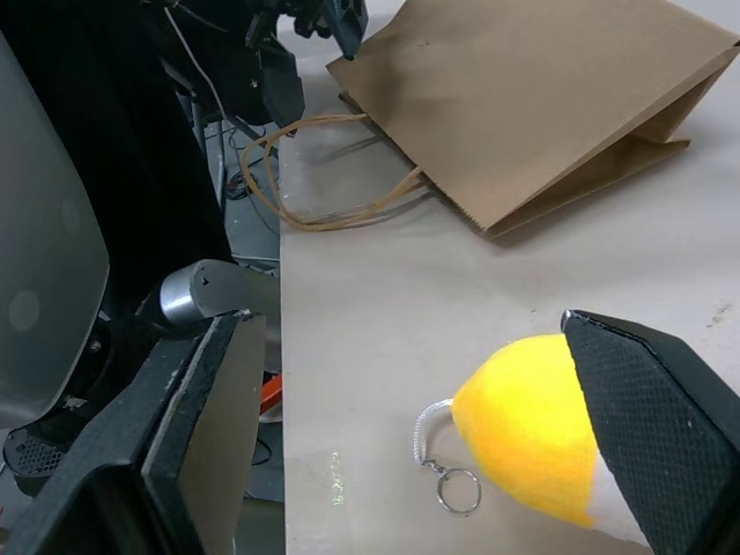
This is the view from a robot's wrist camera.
Quick one: depth of the point at (550, 266)?
(A) 1.574 metres
(B) 0.819 metres
(C) 0.426 metres
(D) 0.222 metres
D
Identify whichever of the point at (464, 471) and the point at (241, 346) lies farther from the camera.
(A) the point at (241, 346)
(B) the point at (464, 471)
B
Camera-to-point at (679, 76) range?
(A) 0.110 metres
(B) 0.202 metres
B
How far from the camera would you say the point at (649, 133) is?
(A) 0.249 metres
(B) 0.158 metres
A
Give me the depth of the point at (348, 74).
(A) 0.534 metres
(B) 1.430 metres
(C) 0.326 metres
(D) 0.874 metres
C
